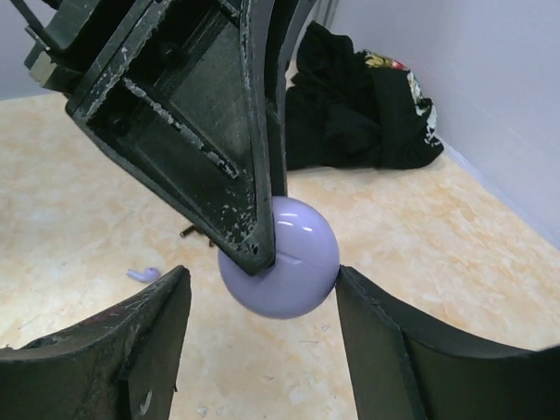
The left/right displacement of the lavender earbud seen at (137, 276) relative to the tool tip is 140 mm left.
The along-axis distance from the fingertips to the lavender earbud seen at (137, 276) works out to 121 mm.
